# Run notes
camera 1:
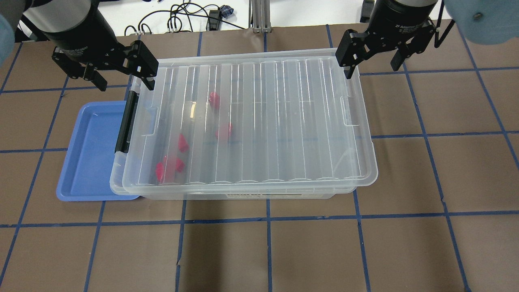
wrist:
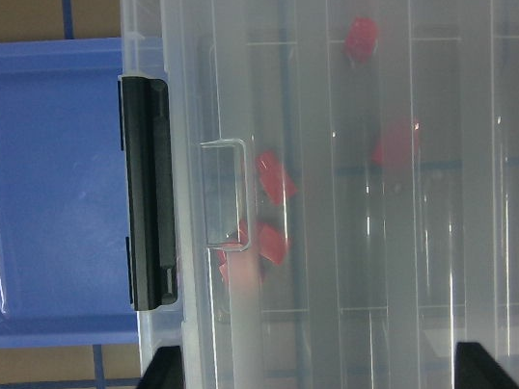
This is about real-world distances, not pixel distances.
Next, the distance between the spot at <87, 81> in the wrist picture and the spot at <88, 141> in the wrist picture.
2.6 in
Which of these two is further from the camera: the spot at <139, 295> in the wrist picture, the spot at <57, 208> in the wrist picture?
the spot at <57, 208> in the wrist picture
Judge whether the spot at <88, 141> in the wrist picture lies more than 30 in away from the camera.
no
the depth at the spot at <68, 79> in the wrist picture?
19.9 in
